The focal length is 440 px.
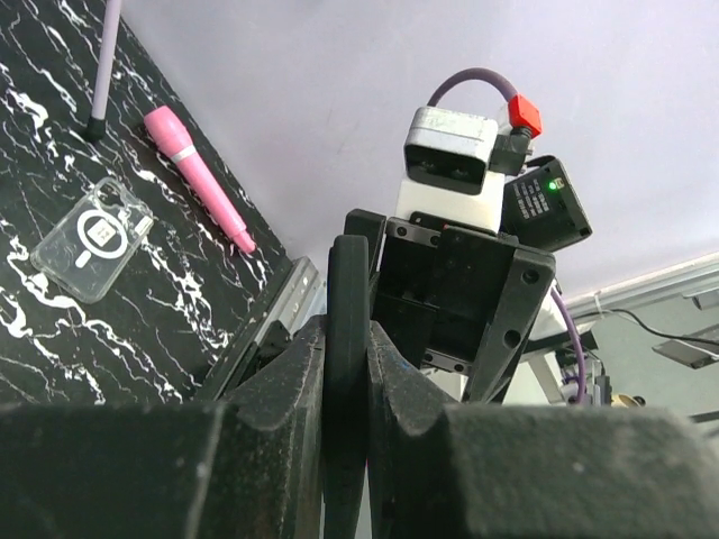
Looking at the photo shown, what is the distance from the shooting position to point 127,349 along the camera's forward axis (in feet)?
1.502

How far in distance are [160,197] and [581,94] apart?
1.931 feet

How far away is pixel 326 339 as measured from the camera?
0.399 ft

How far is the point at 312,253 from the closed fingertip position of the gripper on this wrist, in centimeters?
70.0

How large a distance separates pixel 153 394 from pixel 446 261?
0.371m

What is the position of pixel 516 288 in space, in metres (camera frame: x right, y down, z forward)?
(0.082, 0.007, 0.219)

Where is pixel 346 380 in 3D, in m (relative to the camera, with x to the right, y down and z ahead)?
(-0.001, 0.028, 0.114)

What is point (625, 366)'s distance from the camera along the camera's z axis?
112.59 inches

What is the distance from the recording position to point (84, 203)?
0.471 metres

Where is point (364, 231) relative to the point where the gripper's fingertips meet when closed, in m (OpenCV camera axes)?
(0.009, -0.040, 0.089)

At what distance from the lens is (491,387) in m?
0.216

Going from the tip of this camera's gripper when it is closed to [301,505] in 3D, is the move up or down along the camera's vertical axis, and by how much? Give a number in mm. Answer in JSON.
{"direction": "down", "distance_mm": 17}

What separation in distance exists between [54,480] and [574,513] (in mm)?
36

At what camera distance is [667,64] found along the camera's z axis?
1.842ft

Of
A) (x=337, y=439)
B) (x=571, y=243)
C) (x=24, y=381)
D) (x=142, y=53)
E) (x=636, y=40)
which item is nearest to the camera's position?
(x=337, y=439)

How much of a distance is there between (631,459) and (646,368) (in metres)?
3.385

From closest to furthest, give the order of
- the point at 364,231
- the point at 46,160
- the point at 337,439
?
the point at 337,439 → the point at 364,231 → the point at 46,160

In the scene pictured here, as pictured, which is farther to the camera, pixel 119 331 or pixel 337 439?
pixel 119 331

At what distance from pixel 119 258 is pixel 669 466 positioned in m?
0.533

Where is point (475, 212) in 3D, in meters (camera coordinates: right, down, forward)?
(0.068, -0.033, 0.240)

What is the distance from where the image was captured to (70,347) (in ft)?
1.338

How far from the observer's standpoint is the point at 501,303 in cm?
22.1

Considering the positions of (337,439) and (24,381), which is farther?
(24,381)

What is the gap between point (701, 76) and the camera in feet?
1.851

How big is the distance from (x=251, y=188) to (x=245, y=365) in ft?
1.055

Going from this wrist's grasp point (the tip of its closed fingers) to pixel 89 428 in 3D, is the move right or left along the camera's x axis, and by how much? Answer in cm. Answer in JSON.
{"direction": "left", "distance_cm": 1.8}

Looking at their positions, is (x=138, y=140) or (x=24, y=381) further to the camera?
(x=138, y=140)
